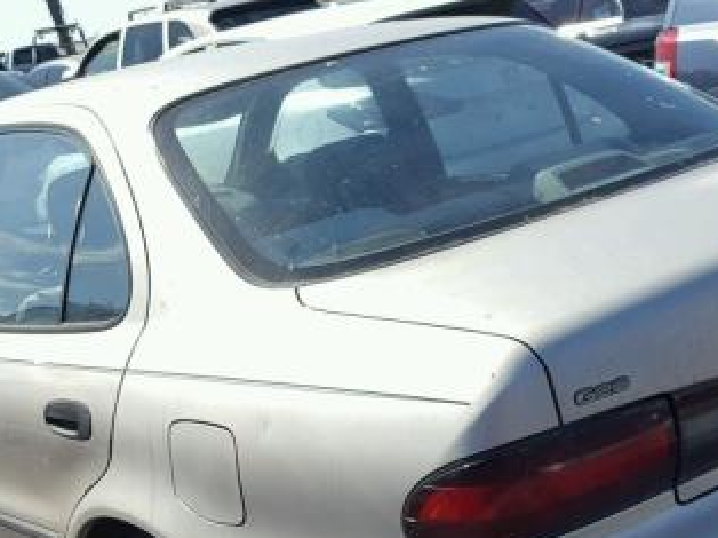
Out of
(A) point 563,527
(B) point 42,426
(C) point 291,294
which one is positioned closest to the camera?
(A) point 563,527

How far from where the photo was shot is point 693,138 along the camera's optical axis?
10.9 ft

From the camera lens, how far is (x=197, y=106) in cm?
330

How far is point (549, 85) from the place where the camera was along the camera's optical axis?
3547 millimetres

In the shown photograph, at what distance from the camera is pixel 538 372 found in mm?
2237

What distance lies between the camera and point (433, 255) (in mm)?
2774

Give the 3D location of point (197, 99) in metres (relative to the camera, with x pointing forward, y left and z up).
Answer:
(3.32, 0.36, 0.38)

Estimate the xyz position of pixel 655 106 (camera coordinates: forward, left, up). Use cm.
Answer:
(348, -71, 39)

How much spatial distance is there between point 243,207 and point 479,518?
100cm

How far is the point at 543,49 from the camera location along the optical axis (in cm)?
372

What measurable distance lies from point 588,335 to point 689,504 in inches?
13.3

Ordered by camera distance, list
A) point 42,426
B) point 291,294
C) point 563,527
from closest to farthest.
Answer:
point 563,527
point 291,294
point 42,426

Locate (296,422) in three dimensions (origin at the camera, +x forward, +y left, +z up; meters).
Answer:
(2.50, 0.11, -0.26)

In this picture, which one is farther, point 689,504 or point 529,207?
point 529,207

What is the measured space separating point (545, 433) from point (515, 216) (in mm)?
784

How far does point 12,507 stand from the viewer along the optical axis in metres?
3.46

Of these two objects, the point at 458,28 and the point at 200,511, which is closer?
the point at 200,511

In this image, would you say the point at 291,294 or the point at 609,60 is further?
the point at 609,60

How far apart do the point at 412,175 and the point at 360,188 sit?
0.43 ft

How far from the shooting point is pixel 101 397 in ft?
9.89

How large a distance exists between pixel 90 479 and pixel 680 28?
12.5 feet

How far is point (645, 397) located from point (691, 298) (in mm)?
199

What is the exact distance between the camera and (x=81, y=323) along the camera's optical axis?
10.5ft
